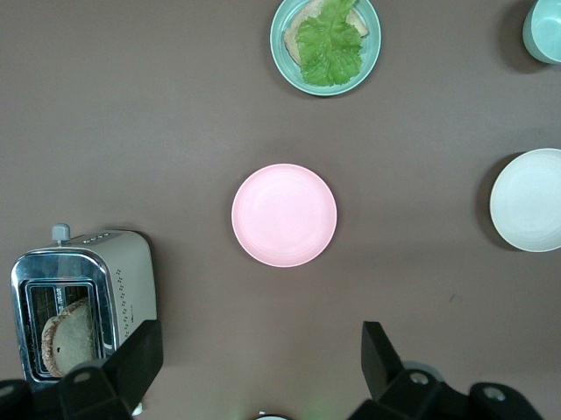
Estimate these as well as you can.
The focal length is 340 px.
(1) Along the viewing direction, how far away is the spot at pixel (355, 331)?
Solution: approx. 27.5 inches
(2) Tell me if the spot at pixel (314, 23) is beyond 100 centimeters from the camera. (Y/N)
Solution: N
